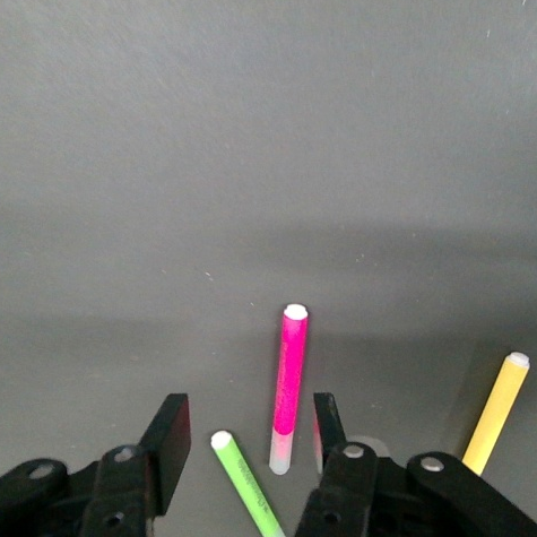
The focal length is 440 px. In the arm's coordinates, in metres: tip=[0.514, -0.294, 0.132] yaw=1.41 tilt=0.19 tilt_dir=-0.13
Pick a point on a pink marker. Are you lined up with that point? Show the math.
Pink marker: pixel (295, 313)
Spot straight below the gripper: (261, 304)
Offset right in the picture ≈ 0.023 m
Offset up in the picture ≈ -0.004 m
Picture right, in the arm's axes = (cos(yaw), sin(yaw)) = (cos(1.41), sin(1.41)) = (0.160, 0.987)
Picture up, in the arm's axes = (-sin(yaw), cos(yaw)) = (-0.987, 0.160)
Move = offset right · picture right + offset up · picture up = 0.023 · (0.160, 0.987) + (-0.004) · (-0.987, 0.160) = (0.008, 0.022) m
Goal = tip + move = (0.514, -0.294) + (0.008, 0.022) = (0.522, -0.272) m
Distance to move = √(0.008² + 0.022²) = 0.023 m
Lined up (within 0.02 m)? 0.023 ≥ 0.02, so no
